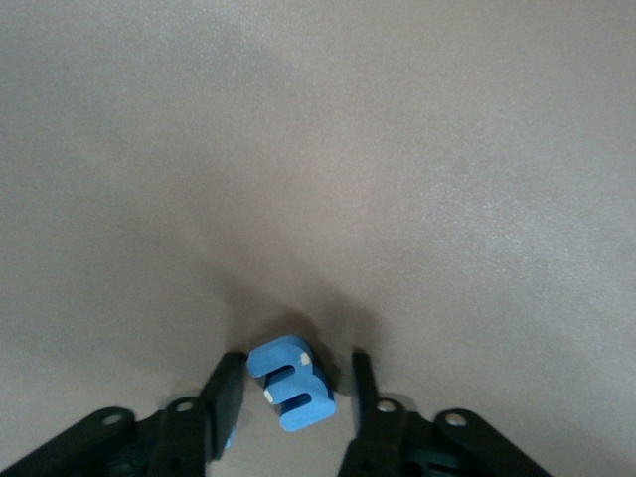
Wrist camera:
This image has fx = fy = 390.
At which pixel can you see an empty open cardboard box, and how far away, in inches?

I can't spot any empty open cardboard box.

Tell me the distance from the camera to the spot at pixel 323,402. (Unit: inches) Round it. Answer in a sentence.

The spot at pixel 323,402 has a depth from the camera of 6 in.

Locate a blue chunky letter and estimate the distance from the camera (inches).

291,384, 6 in

